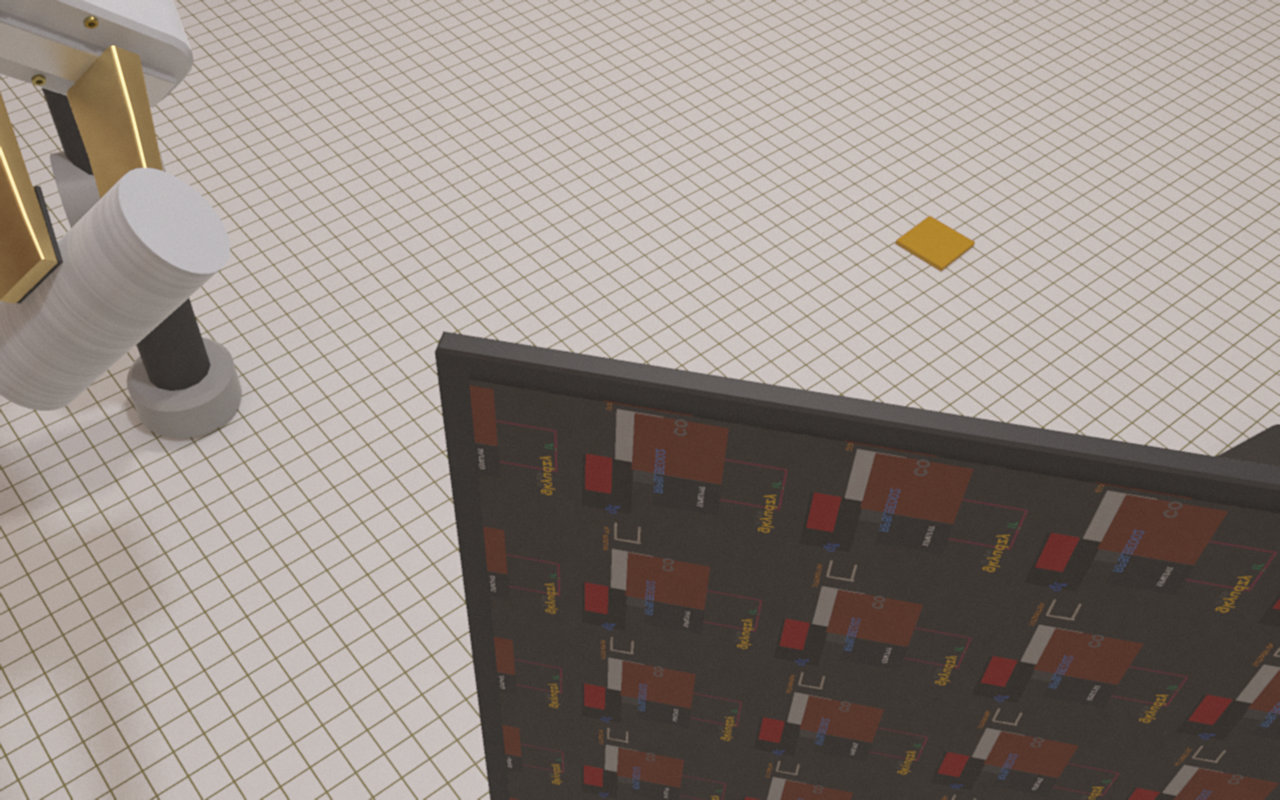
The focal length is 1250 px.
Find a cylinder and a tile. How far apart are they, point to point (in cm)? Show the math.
Cylinder: at (109, 287), depth ≈ 37.2 cm
Tile: at (935, 243), depth ≈ 100.2 cm
Difference in the image plane ≈ 40.5 cm
Depth difference = 100.2 − 37.2 = 63.0 cm
Total distance = √(difference in the image plane² + depth difference²) = √(40.5² + 63.0²) = 74.9 cm
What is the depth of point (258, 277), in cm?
95.4
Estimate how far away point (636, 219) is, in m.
1.02
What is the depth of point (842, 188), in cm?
105.2
